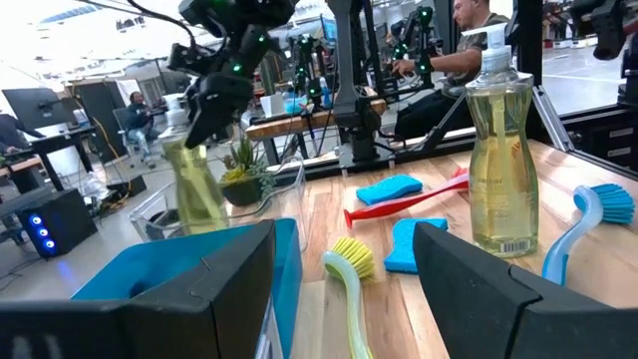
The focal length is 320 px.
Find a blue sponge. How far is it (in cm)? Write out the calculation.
Location: (400, 184)
Edges: (357, 197), (418, 180)
Size in pixels = √((418 - 357)² + (197 - 180)²) = 63 px
True size ≈ 11.9 cm
Distance from the camera = focal length · true size / size in pixels = 320 · 11.9 / 63 = 60.4 cm
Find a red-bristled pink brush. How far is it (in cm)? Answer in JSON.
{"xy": [393, 205], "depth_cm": 52.9}
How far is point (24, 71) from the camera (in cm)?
382.5
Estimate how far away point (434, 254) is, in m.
0.091
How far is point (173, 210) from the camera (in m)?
0.583
